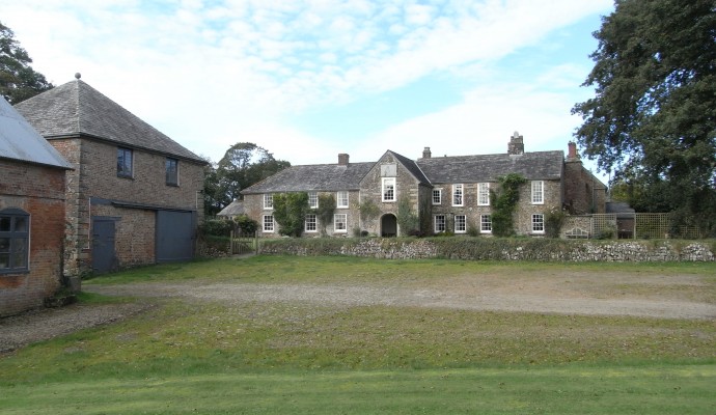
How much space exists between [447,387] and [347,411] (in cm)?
170

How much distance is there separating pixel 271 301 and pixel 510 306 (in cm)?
685

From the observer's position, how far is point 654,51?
94.9 ft

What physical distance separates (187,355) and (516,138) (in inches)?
1608

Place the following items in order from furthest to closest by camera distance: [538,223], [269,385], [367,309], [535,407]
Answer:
[538,223] → [367,309] → [269,385] → [535,407]

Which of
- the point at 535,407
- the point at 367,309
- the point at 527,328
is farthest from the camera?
the point at 367,309

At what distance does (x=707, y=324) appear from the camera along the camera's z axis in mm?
12148

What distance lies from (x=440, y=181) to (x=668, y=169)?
770 inches

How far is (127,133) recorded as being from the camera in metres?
26.8

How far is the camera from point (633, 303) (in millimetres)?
15258

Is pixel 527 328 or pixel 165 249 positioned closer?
pixel 527 328

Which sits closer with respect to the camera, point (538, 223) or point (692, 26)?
point (692, 26)

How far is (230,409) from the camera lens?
6543mm

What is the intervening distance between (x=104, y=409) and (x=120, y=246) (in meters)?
20.4

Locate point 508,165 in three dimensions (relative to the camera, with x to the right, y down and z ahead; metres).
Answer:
(12.44, -3.46, 45.09)

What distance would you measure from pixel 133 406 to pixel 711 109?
2738 centimetres

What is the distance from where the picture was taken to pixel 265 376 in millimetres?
8562

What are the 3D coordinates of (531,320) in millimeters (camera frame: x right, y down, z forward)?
(4048, 2622, 12750)

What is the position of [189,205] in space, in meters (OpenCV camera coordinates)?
(-9.46, -0.09, 30.70)

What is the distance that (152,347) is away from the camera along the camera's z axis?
1080cm

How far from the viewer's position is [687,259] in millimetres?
26141

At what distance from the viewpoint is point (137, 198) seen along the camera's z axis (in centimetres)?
2672

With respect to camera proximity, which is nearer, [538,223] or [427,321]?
[427,321]
